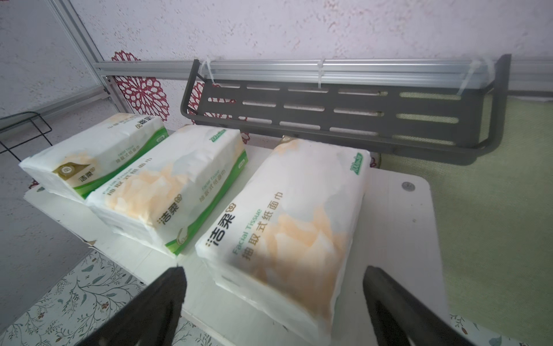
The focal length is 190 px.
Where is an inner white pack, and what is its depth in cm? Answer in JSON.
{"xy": [158, 199], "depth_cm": 15.8}
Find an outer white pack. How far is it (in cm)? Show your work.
Location: (273, 250)
Edge pixels: (217, 219), (349, 249)
Span in pixels = sqrt((349 - 217)^2 + (249 - 219)^2) = 135 px
Actual span ≈ 8.5 cm
Depth = focal length * actual span / span in pixels = 190 * 8.5 / 135 = 12.0 cm
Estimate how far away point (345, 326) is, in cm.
12.9
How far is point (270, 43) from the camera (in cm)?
37.3
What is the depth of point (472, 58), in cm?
25.0
